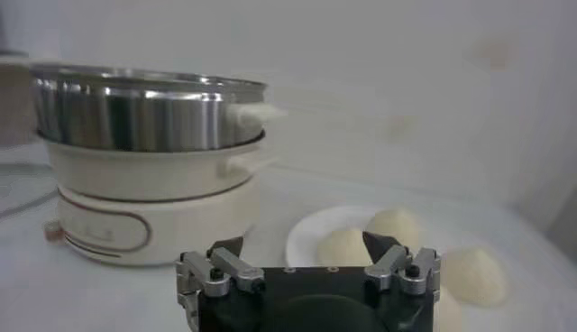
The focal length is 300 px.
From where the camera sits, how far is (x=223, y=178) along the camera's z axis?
33.1 centimetres

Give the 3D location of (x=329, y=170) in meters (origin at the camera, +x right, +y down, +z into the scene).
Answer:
(0.095, -0.001, 0.734)

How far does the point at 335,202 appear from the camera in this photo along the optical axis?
0.647 metres

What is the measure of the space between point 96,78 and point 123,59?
2.082 feet

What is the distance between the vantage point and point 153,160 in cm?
28.3

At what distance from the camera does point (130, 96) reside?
0.844ft

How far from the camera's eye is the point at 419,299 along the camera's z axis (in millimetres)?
143

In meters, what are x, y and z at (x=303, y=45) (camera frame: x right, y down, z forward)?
(0.029, -0.294, 0.692)

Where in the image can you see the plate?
[302, 242]

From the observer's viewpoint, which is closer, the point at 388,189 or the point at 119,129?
the point at 119,129

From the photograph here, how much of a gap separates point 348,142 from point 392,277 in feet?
1.880

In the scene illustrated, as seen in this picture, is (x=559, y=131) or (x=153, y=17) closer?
(x=559, y=131)

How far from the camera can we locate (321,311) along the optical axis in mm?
129

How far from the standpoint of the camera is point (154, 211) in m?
0.299

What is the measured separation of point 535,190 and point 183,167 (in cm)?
72.3

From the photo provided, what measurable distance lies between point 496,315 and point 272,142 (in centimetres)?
55.4

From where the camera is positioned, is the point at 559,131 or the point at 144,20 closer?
the point at 559,131

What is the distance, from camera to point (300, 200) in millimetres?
614
